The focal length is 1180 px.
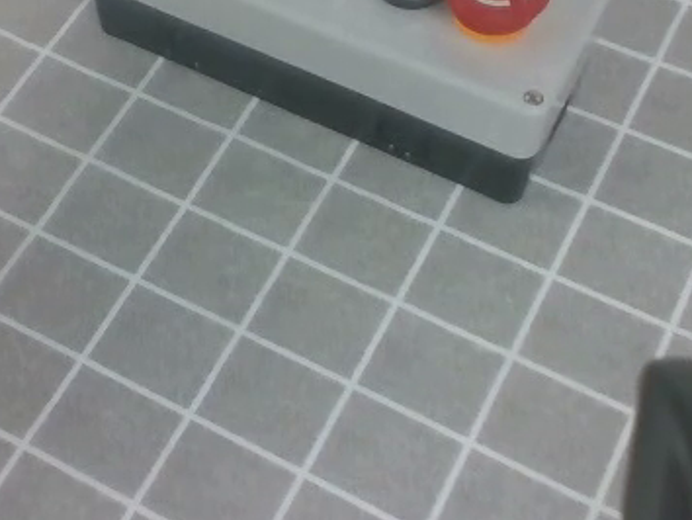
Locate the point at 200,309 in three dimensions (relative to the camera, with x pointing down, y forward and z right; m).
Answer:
(0.020, 0.458, -0.057)

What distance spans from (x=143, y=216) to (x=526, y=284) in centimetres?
15.5

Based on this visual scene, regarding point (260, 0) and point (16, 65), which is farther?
point (16, 65)

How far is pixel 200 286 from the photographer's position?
46.3 centimetres

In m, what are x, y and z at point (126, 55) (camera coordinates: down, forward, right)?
(-0.091, 0.515, -0.097)

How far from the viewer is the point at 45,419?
0.436 metres

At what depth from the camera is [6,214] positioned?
1.563 ft

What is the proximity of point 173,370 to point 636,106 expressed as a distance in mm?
224

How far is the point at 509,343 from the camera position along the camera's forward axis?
1.494 ft

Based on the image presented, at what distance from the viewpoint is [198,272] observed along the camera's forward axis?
466 millimetres

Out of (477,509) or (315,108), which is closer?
(477,509)

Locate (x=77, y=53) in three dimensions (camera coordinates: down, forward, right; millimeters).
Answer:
(-92, 515, -119)

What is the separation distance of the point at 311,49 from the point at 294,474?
6.29 inches

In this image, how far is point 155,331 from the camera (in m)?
0.454

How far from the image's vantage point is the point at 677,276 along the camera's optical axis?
0.471 m

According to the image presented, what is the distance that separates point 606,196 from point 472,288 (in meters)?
0.070

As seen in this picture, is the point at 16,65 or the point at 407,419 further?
the point at 16,65

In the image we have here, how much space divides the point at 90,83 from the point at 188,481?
185mm

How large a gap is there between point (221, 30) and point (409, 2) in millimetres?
77

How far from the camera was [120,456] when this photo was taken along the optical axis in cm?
43.0

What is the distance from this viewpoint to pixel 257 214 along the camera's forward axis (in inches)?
18.84
